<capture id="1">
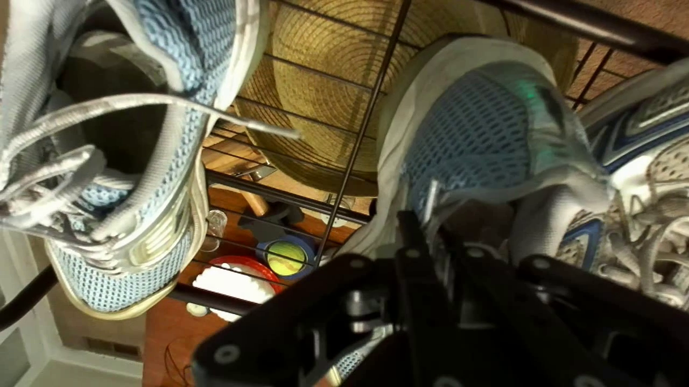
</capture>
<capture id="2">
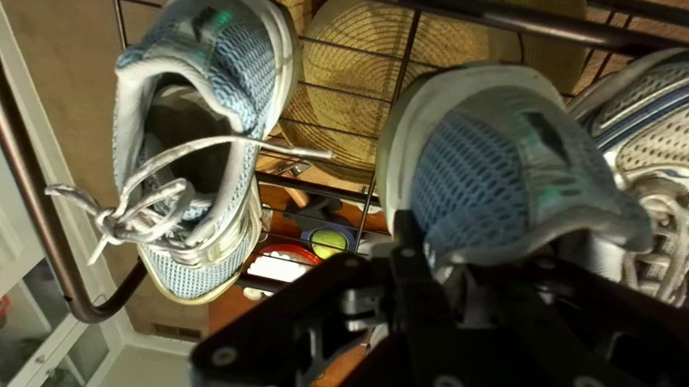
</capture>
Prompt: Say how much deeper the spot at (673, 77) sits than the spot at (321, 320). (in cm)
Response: 9.7

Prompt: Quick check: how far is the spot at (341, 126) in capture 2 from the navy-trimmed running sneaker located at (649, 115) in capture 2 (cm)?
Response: 22.1

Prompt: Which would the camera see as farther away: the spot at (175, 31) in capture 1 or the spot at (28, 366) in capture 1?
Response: spot at (28, 366) in capture 1

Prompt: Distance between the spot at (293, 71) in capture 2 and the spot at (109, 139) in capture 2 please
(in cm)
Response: 175.1

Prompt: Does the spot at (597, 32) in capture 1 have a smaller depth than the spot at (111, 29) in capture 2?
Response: Yes.

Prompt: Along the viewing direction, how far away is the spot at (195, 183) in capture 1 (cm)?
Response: 25.3

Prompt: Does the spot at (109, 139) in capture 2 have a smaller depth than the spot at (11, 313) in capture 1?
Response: No.

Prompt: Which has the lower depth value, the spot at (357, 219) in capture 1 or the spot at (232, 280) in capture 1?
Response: spot at (357, 219) in capture 1

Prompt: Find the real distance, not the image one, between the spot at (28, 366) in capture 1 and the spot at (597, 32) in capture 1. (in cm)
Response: 283.1

